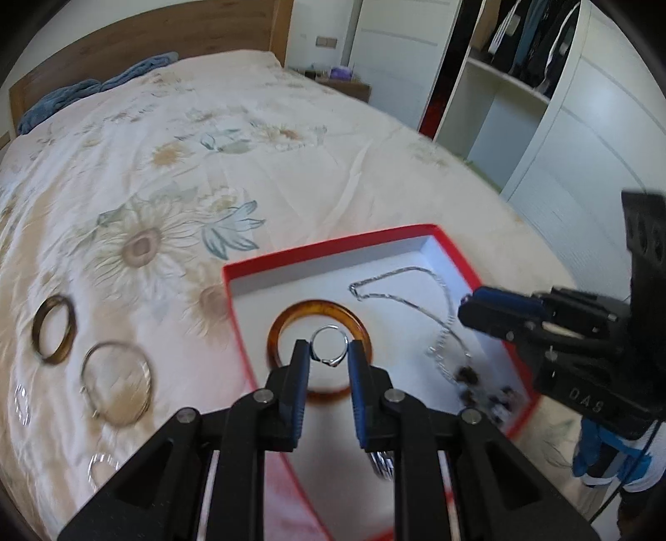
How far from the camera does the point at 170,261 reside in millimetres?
198

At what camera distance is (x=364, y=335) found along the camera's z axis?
0.615 ft

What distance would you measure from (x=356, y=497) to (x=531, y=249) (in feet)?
1.255

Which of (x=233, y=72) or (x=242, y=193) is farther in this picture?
(x=233, y=72)

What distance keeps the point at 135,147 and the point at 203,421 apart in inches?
19.31

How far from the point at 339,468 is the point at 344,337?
0.319 feet

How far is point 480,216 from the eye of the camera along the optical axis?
0.306m

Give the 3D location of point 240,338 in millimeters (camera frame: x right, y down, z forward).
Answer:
(-53, 35, 142)

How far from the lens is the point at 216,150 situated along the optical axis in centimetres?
31.8

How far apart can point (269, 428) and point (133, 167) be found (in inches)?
16.35

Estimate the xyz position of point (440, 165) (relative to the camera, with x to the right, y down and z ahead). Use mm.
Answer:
(187, -193, 370)

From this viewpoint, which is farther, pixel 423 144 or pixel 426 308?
pixel 423 144

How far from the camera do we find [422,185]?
1.052 feet

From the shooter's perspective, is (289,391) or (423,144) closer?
(289,391)

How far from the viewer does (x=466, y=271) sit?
217mm

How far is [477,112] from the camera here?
114.5cm

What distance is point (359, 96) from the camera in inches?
53.14
